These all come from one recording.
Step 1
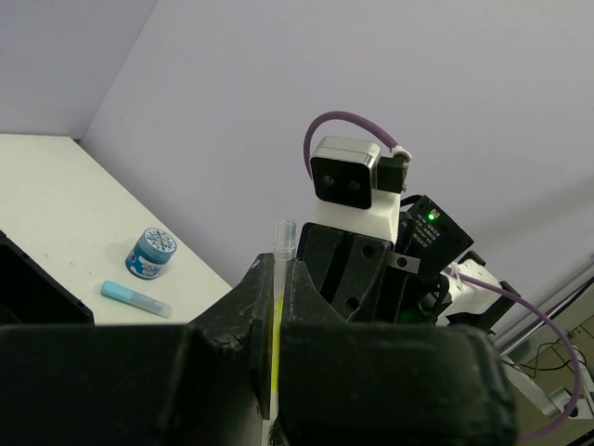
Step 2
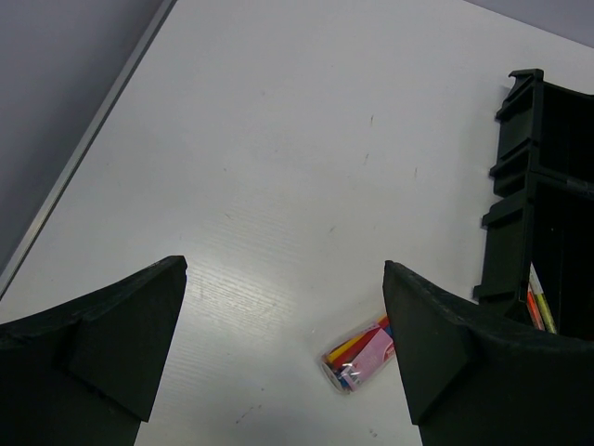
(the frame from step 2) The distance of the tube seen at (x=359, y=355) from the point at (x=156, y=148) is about 31.4 cm.
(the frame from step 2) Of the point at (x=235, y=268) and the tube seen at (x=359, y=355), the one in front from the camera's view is the tube seen at (x=359, y=355).
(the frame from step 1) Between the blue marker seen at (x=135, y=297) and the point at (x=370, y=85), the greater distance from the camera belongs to the point at (x=370, y=85).
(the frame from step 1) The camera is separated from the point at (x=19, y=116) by 70.7 cm.
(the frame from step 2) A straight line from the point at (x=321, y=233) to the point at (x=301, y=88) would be 19.4 cm long.
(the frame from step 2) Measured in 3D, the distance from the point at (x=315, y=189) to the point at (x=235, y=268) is 13.0 cm.
